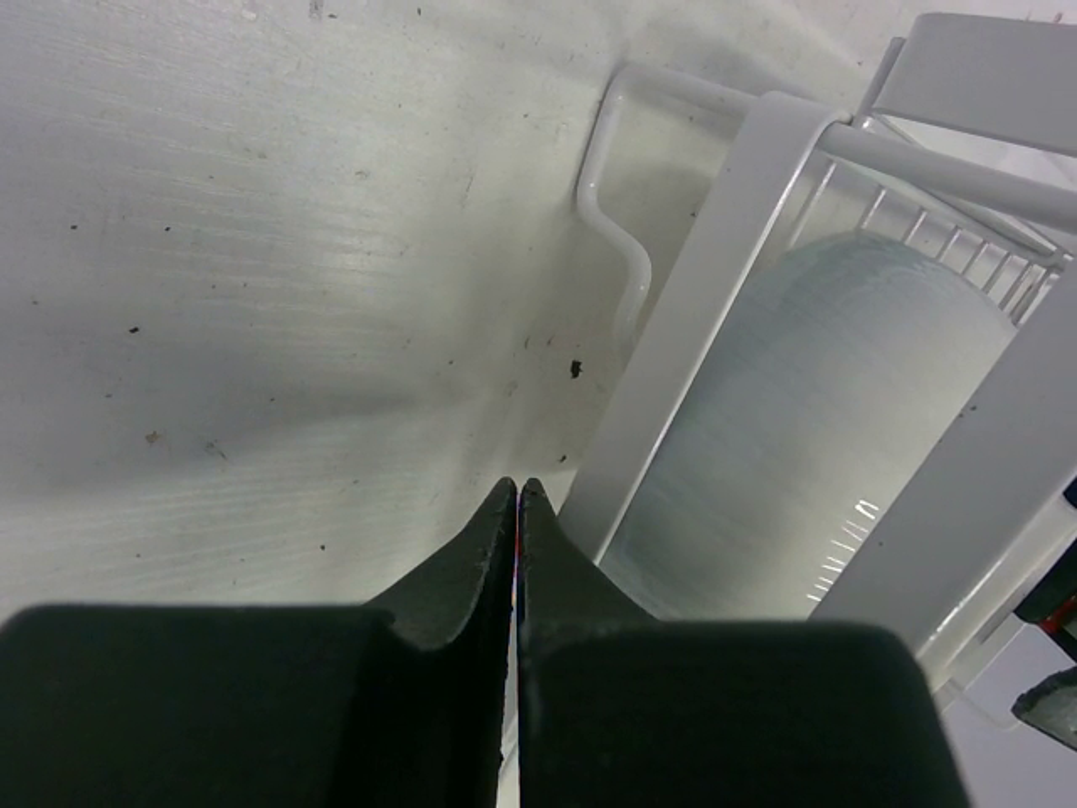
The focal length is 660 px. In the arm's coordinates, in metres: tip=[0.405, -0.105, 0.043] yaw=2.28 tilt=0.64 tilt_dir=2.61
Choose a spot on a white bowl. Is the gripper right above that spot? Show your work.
White bowl: at (850, 352)
Where the gripper would land: (446, 445)
Offset right in the image: about 0.042 m
Offset up in the image: about 0.049 m
Image right, in the arm's axes = (cos(yaw), sin(yaw)) = (cos(2.28), sin(2.28)) = (-0.651, 0.759)
Image up, in the arm's axes = (-sin(yaw), cos(yaw)) = (-0.759, -0.651)
Move = offset right * image right + offset up * image up = 0.042 * (-0.651, 0.759) + 0.049 * (-0.759, -0.651) = (-0.065, 0.000) m
Goal = tip + move = (0.405, -0.105) + (-0.065, 0.000) = (0.340, -0.105) m
Distance to move = sqrt((-0.065)^2 + 0.000^2) = 0.065 m
Lined up (within 0.02 m)? 0.065 >= 0.02, so no
